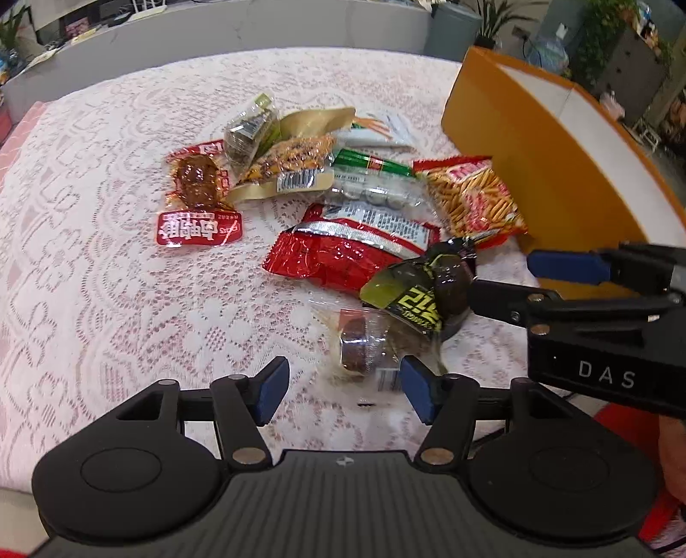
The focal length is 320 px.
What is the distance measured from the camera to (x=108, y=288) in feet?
0.657

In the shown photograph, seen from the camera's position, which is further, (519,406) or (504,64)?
(504,64)

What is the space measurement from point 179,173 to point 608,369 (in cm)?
31.3

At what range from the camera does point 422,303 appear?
7.24 inches

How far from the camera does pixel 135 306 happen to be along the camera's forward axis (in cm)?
19.7

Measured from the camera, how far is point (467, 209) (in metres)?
0.241

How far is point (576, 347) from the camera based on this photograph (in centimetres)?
8.0

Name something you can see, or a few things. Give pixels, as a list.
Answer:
- small clear packet (364, 347)
- lace-covered bench (107, 279)

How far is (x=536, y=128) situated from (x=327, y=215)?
0.198 m

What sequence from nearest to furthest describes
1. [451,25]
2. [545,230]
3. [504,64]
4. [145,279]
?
[145,279], [545,230], [504,64], [451,25]

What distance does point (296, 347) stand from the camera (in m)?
0.204

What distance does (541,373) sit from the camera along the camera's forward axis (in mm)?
93

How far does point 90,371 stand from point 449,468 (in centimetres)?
23.3

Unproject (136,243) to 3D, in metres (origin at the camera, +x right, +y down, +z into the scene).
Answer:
(-0.170, -0.036, 0.221)

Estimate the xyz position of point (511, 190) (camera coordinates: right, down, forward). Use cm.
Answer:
(16.0, -9.3, 26.8)

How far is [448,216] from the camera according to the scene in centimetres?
26.1

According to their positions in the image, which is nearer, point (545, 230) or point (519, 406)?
point (519, 406)

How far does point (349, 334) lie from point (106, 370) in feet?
0.560
